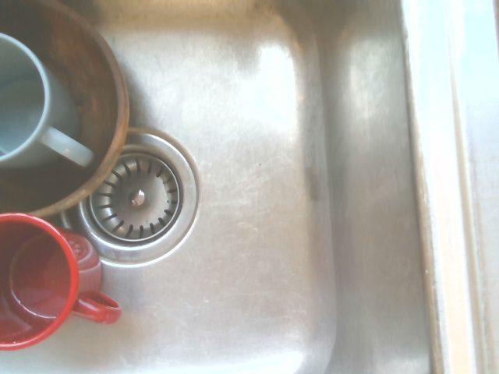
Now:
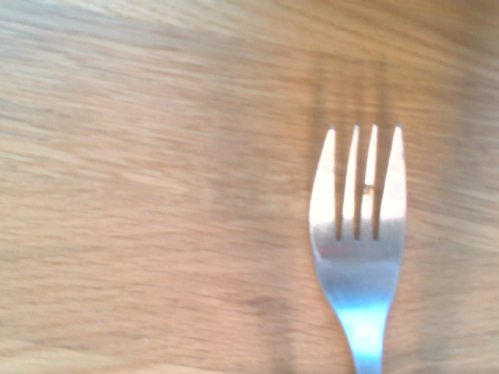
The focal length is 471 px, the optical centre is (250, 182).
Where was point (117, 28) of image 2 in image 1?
out of view
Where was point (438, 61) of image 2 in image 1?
out of view
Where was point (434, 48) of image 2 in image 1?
out of view
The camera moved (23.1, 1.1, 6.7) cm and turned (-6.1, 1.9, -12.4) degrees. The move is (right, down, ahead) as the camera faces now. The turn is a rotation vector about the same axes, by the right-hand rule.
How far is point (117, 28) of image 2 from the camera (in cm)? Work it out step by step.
Match in image 1: out of view, so can't triangulate
Estimated depth ~ 12.4 cm
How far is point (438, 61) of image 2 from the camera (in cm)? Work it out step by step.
Match in image 1: out of view, so can't triangulate
Estimated depth ~ 13.6 cm
